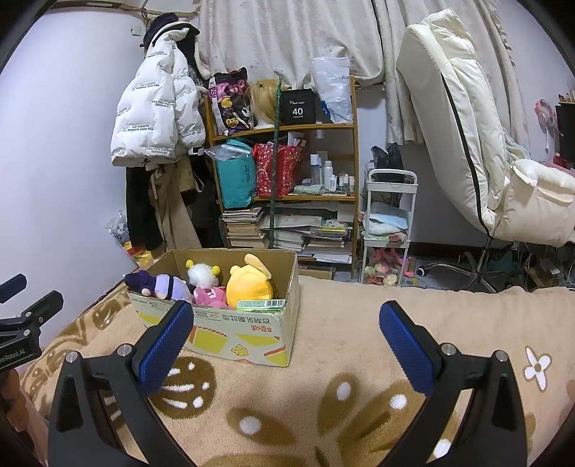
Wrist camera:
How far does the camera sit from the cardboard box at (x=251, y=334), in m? 0.247m.
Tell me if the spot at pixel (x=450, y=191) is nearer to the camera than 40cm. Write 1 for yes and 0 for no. 0
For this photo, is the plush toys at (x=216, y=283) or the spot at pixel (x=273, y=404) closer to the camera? The spot at pixel (x=273, y=404).
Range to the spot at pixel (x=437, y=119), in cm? 54.1cm.
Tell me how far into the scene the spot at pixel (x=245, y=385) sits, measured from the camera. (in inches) 9.7in.
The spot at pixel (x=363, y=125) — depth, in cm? 101.9cm.
